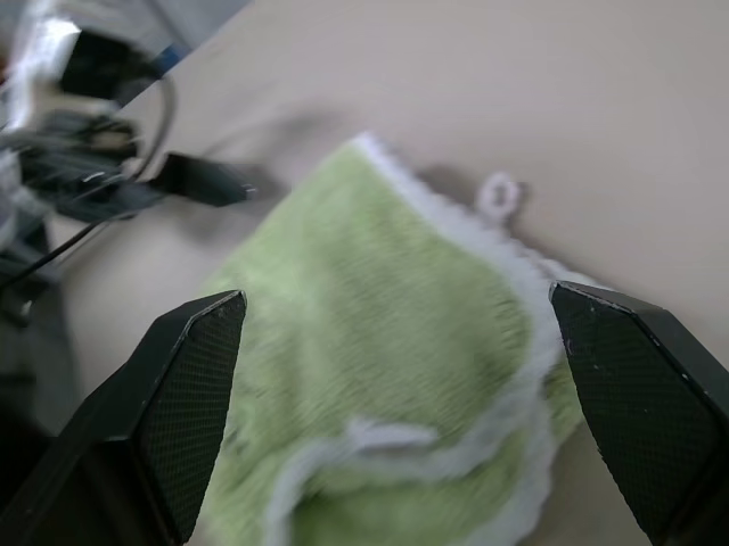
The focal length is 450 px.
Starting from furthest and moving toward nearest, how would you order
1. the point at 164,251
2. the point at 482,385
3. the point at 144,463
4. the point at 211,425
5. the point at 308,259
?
the point at 164,251
the point at 308,259
the point at 482,385
the point at 211,425
the point at 144,463

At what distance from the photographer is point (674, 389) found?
0.063 meters

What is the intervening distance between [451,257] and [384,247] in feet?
0.099

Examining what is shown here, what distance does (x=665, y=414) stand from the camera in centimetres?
6.5

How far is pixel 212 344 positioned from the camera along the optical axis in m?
0.082

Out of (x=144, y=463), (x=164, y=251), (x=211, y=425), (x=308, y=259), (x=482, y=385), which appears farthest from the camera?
(x=164, y=251)

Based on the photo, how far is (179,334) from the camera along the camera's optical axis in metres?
0.071

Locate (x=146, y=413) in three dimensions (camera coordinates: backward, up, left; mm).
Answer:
(-58, -18, 28)

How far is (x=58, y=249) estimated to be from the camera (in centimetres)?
38.5

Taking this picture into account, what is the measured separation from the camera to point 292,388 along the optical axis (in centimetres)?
16.5

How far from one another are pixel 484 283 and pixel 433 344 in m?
0.028

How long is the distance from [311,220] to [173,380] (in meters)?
0.162

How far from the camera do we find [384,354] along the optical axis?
159 mm

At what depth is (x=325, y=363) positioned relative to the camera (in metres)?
0.165

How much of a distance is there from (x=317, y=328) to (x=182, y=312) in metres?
0.100

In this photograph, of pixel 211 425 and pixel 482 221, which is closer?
pixel 211 425

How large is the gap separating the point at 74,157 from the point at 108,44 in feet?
0.212

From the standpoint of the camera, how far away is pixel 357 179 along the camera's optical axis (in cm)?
22.1

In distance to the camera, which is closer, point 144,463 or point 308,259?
point 144,463

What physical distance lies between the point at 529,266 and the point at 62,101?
25.7 cm

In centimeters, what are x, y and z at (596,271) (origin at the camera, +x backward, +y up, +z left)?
(-15.3, 0.0, -8.1)

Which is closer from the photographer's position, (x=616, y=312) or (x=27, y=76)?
(x=616, y=312)

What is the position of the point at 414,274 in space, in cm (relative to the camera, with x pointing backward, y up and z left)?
(-17.5, -0.1, -2.2)
